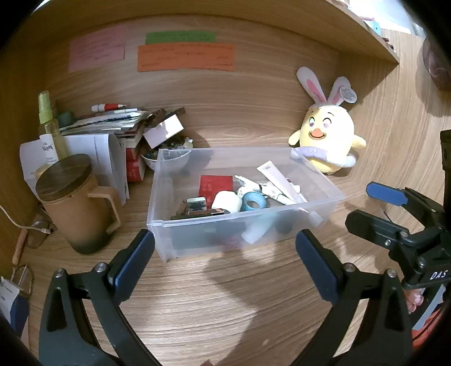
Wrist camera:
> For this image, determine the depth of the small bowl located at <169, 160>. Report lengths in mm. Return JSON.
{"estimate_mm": 283}
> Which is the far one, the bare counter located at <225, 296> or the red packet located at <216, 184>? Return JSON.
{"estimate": "red packet"}
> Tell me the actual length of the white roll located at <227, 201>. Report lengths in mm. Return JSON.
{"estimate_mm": 37}
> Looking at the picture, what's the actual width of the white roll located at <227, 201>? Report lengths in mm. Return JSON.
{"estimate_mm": 26}
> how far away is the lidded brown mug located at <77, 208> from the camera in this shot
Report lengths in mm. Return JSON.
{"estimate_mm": 138}
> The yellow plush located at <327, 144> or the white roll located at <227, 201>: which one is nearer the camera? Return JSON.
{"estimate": "white roll"}
